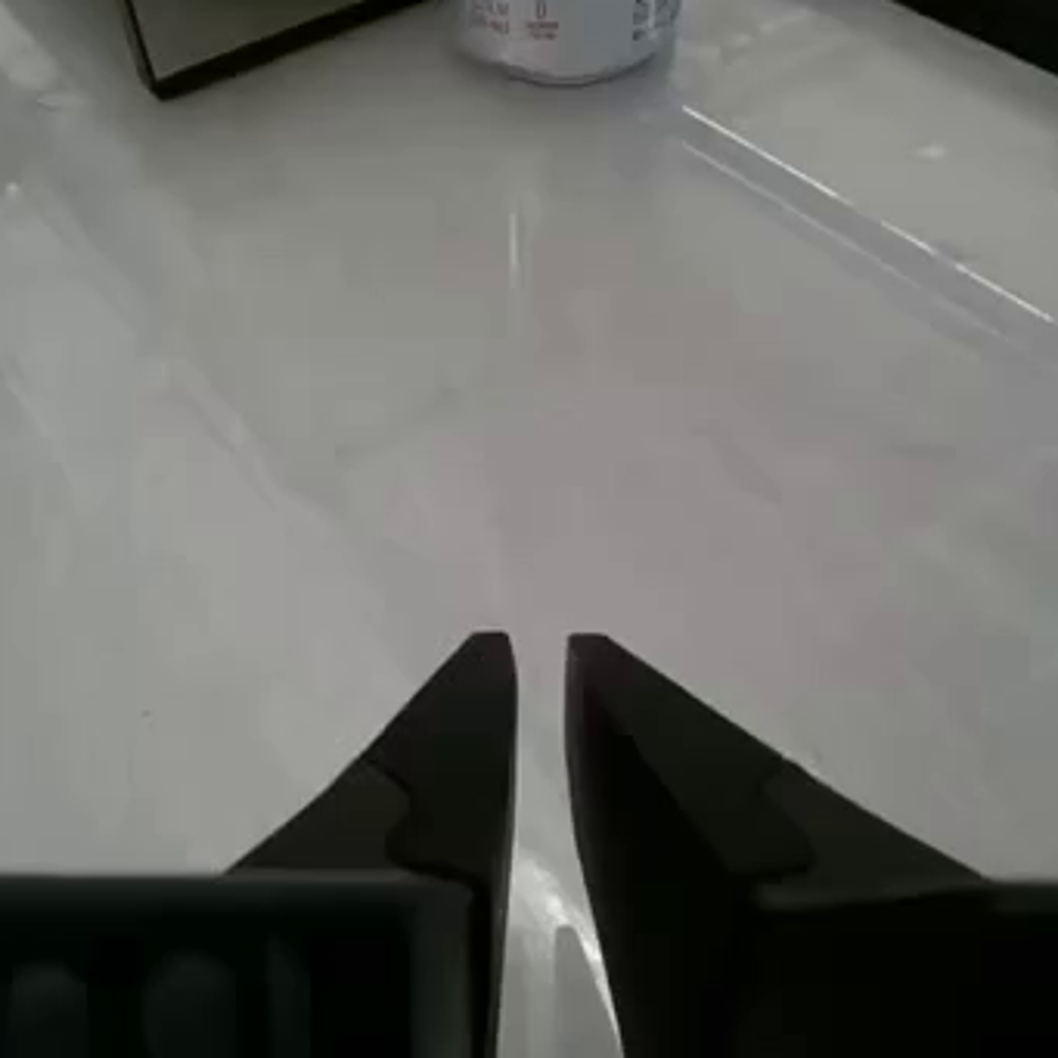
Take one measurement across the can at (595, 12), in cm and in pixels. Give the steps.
Physical size ~ 6.1 cm
Edges: (451, 12), (677, 12)
Size in pixels = 677 - 451 = 226 px
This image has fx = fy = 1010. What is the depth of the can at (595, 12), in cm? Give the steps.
Distance = focal length * physical size / size in pixels = 1010 * 6.1 / 226 = 27.3 cm
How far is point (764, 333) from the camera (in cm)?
20.0
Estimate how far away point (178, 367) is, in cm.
20.7
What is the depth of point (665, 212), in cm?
22.8
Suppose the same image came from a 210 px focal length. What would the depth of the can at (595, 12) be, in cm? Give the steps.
Distance = focal length * physical size / size in pixels = 210 * 6.1 / 226 = 5.7 cm
